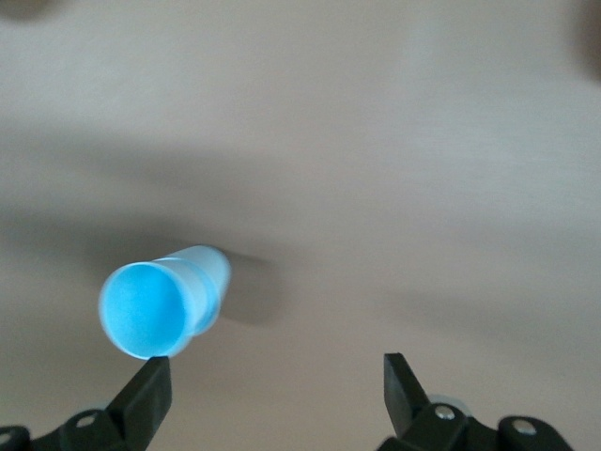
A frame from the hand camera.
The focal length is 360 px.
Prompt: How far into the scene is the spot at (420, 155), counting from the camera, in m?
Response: Roughly 0.358 m.

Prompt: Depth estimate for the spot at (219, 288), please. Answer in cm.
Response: Roughly 34.0 cm.

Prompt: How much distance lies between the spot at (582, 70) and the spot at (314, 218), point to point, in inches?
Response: Roughly 11.2 in.

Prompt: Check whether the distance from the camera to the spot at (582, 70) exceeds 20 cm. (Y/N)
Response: Y.

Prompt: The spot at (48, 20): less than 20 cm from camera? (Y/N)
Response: N.

